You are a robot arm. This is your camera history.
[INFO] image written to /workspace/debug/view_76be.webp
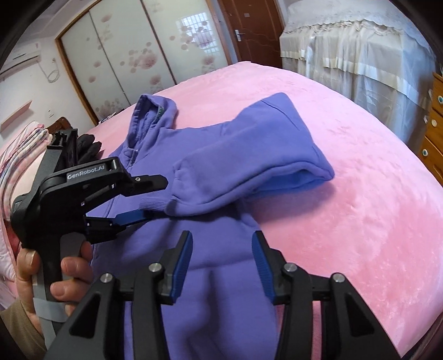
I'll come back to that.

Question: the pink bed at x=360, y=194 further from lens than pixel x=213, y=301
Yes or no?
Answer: yes

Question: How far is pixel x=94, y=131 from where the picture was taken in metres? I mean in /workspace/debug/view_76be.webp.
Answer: about 1.213 metres

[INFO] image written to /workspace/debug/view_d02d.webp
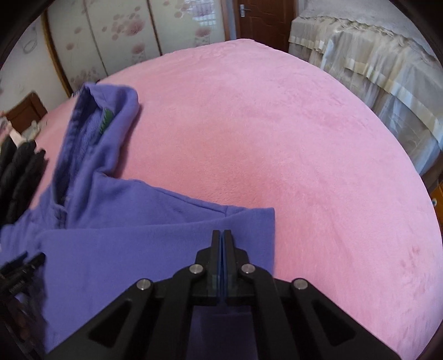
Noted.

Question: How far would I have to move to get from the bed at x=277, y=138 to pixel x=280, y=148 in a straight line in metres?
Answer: about 0.017 metres

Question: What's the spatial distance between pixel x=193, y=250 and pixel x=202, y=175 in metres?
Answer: about 0.076 metres

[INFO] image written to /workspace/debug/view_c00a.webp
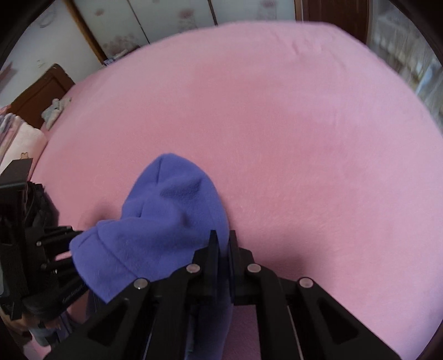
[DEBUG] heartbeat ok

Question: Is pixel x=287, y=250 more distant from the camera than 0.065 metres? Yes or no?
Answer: yes

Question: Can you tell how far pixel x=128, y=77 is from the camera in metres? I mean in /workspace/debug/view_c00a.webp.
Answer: about 0.436 metres

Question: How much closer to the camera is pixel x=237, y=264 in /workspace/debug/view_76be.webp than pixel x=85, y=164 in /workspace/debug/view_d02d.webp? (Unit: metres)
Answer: 0.034 metres

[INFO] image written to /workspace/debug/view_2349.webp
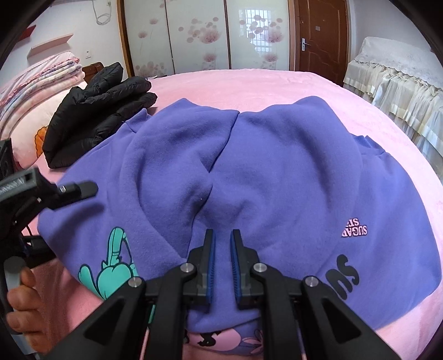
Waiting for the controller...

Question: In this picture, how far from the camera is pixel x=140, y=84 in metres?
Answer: about 0.323 metres

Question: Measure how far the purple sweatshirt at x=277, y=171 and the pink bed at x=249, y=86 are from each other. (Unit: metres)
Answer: about 0.554 metres

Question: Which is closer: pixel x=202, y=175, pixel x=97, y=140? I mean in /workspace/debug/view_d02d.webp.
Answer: pixel x=202, y=175

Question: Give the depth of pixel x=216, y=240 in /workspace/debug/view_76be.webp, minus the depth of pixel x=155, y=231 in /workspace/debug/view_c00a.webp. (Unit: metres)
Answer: 0.041 metres

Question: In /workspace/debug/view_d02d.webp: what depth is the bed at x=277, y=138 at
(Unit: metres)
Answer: about 0.185 metres

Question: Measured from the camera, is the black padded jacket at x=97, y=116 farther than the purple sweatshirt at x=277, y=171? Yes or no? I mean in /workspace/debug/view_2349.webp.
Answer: yes

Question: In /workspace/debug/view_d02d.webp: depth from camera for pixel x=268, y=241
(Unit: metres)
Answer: about 0.120 metres

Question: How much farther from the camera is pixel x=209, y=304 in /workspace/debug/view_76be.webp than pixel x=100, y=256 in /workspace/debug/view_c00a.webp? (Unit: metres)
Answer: 0.024 metres

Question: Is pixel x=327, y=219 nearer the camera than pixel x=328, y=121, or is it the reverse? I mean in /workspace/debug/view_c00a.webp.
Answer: pixel x=327, y=219

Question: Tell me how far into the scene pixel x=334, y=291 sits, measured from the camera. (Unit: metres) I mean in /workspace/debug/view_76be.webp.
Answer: about 0.053 metres

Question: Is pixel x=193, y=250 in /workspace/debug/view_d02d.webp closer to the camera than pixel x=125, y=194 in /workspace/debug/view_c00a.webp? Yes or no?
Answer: yes

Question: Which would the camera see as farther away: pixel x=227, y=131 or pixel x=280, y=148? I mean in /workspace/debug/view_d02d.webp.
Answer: pixel x=227, y=131

